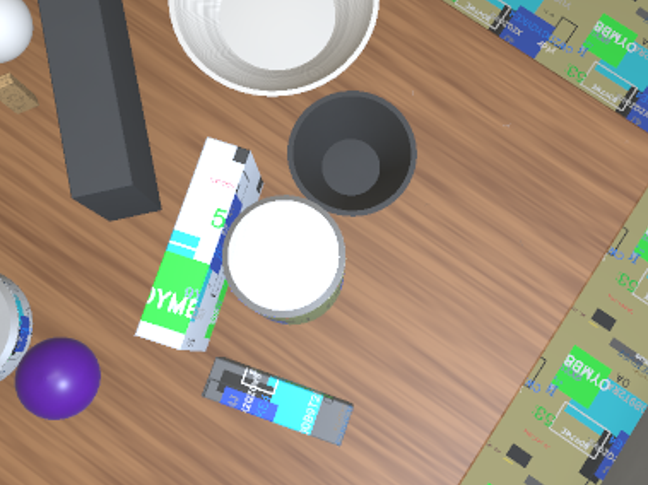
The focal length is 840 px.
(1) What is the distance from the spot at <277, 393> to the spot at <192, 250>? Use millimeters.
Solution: 113 millimetres.
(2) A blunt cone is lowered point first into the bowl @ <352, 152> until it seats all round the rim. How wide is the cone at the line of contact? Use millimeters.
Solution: 81 millimetres.
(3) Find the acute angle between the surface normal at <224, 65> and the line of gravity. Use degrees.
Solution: 51°.
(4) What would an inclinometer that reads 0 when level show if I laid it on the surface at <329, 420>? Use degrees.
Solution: 0°.
